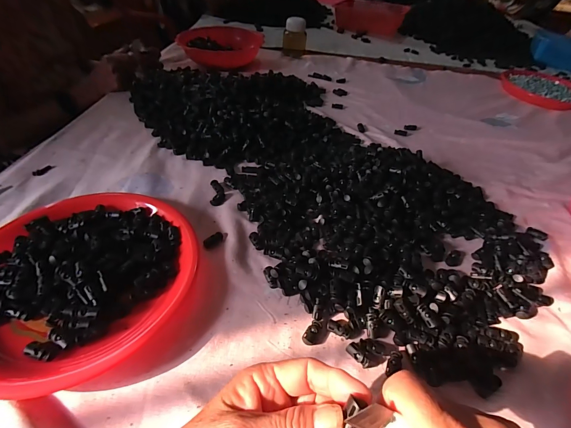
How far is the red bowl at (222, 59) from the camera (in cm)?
89.2
